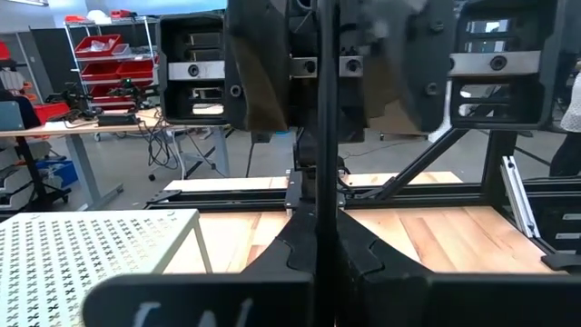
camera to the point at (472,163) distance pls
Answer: Approximately 278.6cm.
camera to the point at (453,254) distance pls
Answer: Approximately 46.0cm.
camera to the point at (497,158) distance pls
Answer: Approximately 55.4cm.
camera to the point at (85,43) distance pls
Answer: Approximately 430.0cm.
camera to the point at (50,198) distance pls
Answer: Approximately 246.4cm.
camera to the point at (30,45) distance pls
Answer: Approximately 414.9cm.
